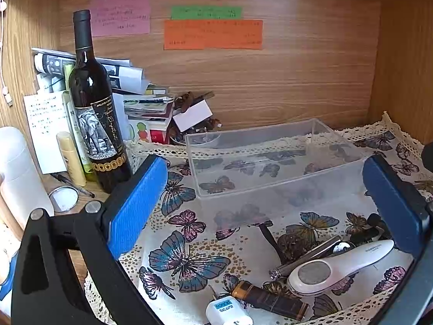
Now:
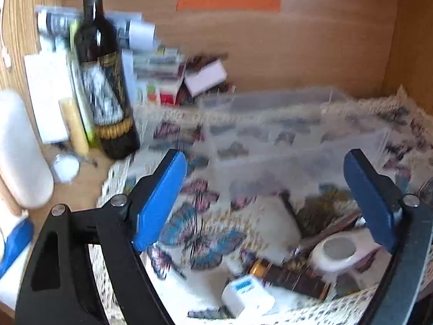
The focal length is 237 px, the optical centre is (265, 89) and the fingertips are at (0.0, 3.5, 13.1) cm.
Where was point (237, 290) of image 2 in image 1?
[218, 308]
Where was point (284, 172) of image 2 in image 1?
[268, 203]
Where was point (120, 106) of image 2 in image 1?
[113, 143]
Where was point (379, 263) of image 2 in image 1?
[358, 285]
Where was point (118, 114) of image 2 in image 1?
[111, 150]
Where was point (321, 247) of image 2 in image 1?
[300, 271]
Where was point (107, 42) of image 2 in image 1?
[99, 85]
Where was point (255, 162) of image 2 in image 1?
[241, 193]
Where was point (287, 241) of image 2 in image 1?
[267, 267]
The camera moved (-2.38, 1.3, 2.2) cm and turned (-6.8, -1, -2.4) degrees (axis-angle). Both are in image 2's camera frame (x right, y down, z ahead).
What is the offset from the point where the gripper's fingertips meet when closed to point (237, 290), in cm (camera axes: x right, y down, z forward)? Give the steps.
Match in image 1: (218, 308)
Lens distortion: too large to triangulate
Depth by eye ≈ 13.5 cm
Right of the camera ≈ -2.2 cm
Down from the camera ≈ 15.7 cm
Offset = (right, down, depth) − fingertips = (-2.2, 15.7, 13.5) − (0.0, 3.5, 13.1) = (-2.2, 12.2, 0.4) cm
Between the fingers? no
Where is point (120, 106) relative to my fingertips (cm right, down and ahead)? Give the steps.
Match in image 1: (113, 143)
Lens distortion: too large to triangulate
Depth by eye ≈ 28.6 cm
Right of the camera ≈ -20.2 cm
Down from the camera ≈ 2.3 cm
Offset = (right, down, depth) − fingertips = (-20.2, 2.3, 28.6) − (0.0, 3.5, 13.1) = (-20.2, -1.2, 15.5) cm
Between the fingers? no
